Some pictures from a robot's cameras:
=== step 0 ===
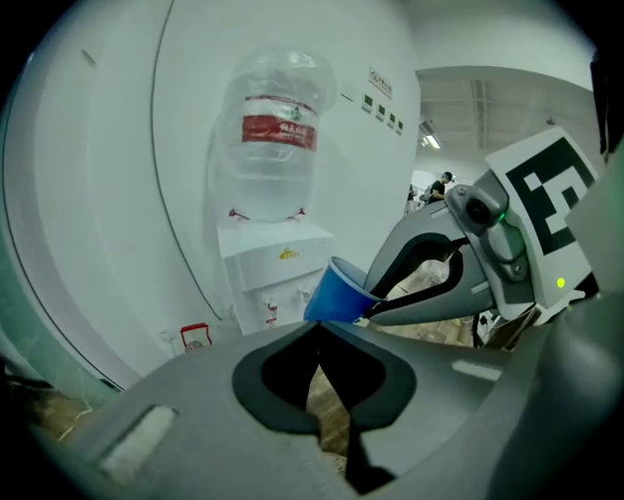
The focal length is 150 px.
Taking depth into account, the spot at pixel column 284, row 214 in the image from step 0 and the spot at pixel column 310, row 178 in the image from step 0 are 12 cm apart.
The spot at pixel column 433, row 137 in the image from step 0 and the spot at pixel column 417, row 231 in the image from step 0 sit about 576 cm from each other.
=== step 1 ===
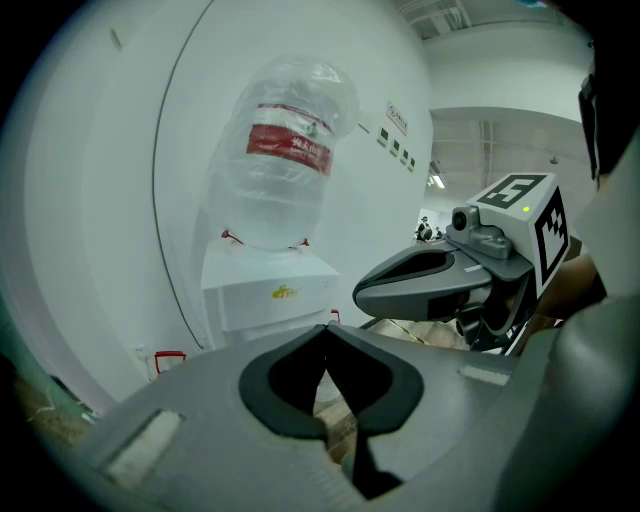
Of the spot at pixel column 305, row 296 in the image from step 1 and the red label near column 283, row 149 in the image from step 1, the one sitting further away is the spot at pixel column 305, row 296 in the image from step 1.
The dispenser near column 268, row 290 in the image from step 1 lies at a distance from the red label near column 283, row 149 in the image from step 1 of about 25 cm.
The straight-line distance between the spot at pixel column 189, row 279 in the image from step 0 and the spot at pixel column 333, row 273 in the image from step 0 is 58 cm.
